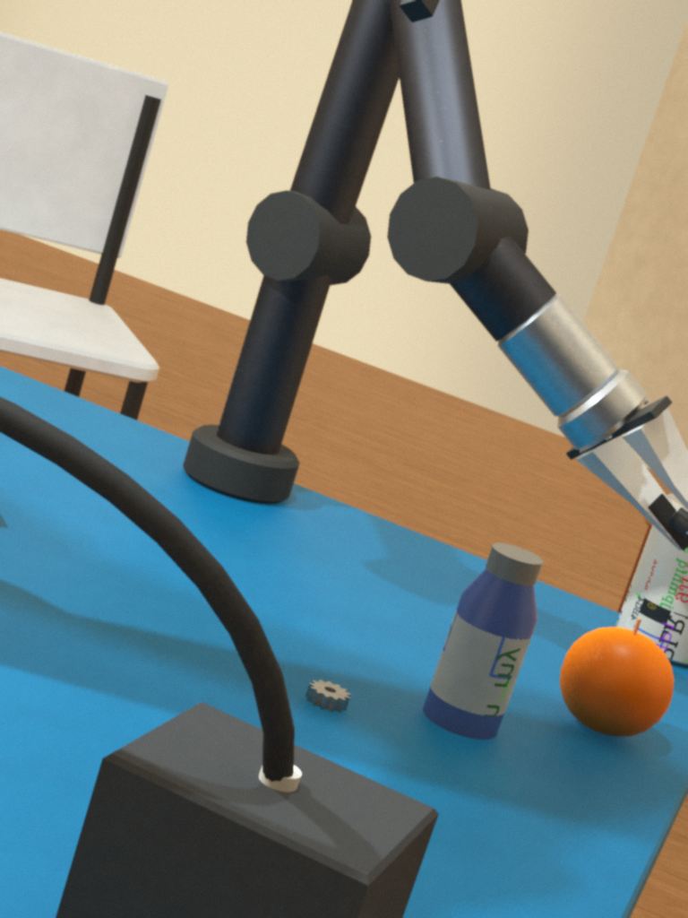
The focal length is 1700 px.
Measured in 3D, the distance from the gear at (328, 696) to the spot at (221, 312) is 507.2 cm.
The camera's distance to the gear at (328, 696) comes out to 93.1 cm.
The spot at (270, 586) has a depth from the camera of 110.7 cm.
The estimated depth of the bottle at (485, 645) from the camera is 94.4 cm.
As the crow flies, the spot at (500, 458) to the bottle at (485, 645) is 407.1 cm.
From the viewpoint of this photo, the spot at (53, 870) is 68.1 cm away.
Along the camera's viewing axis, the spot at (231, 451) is 127.4 cm out.
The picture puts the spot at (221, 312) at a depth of 594.4 cm.
